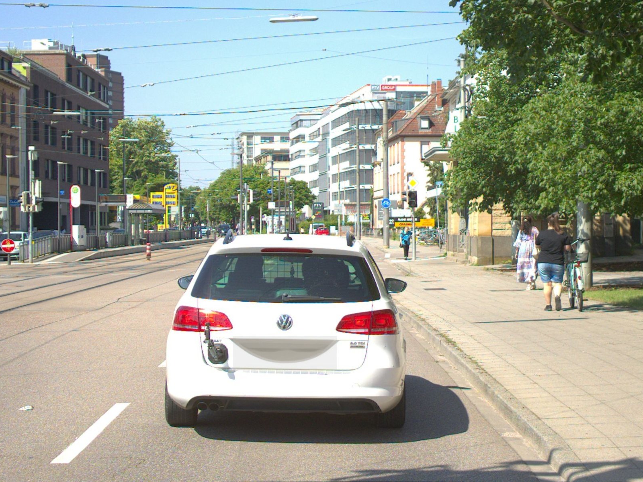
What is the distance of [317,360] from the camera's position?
901 cm

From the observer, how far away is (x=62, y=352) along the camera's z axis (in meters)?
16.5

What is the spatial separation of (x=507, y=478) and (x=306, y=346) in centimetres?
161

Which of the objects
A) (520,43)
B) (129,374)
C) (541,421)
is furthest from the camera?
(520,43)

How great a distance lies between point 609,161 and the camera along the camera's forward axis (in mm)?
29688

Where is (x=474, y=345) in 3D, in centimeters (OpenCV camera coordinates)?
(180, 122, 1617)

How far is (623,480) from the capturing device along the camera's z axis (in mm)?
8051

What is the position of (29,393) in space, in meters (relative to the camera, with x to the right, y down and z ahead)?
(-2.63, 1.36, 12.44)

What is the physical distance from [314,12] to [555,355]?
3525 centimetres

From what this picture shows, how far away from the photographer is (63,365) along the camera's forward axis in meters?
14.9

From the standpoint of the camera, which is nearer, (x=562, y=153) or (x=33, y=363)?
(x=33, y=363)

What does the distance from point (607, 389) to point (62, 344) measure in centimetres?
815

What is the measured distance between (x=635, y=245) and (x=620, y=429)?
135 ft

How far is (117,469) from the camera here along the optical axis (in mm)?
8367

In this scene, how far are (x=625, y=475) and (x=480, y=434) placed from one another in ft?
5.66

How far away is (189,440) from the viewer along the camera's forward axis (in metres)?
9.53

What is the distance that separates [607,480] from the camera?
26.4 feet

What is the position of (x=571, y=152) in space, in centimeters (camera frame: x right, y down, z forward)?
(554, -194, 3046)

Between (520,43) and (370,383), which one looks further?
(520,43)

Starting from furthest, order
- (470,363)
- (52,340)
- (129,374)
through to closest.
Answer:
(52,340) > (470,363) > (129,374)

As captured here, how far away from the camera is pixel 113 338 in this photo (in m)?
18.3

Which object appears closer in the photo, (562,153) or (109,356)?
(109,356)

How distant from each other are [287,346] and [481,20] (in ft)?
38.6
